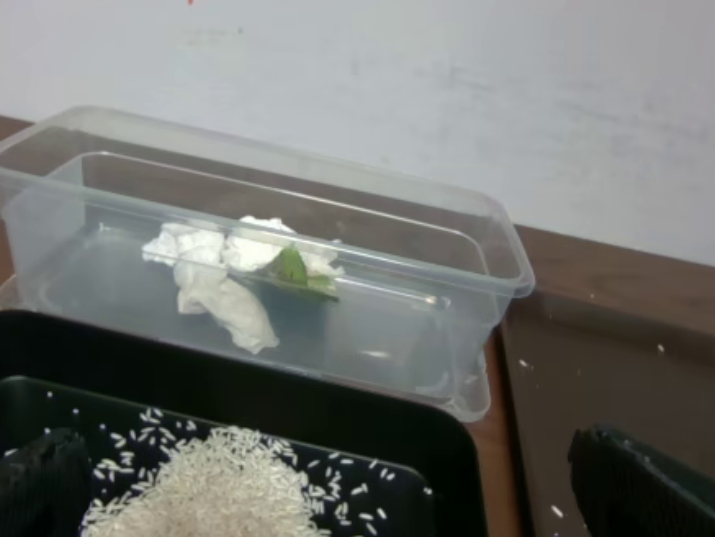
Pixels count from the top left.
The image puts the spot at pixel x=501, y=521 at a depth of 11.2in.
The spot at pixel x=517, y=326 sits 17.6in from the camera.
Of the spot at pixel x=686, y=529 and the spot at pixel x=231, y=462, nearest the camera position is the spot at pixel x=686, y=529.
